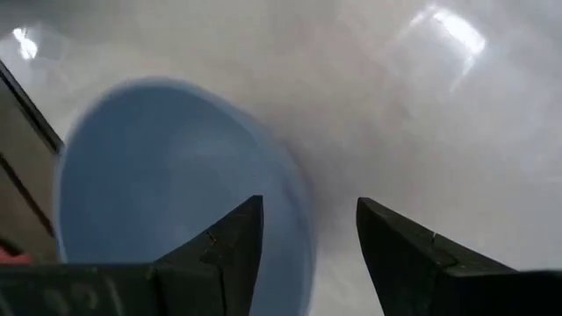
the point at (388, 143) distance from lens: 0.156 meters
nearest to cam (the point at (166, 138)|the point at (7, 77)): the point at (166, 138)
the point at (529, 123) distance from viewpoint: 0.130 meters
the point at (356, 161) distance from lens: 0.165 meters
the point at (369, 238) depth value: 0.092 meters
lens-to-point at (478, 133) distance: 0.138 meters
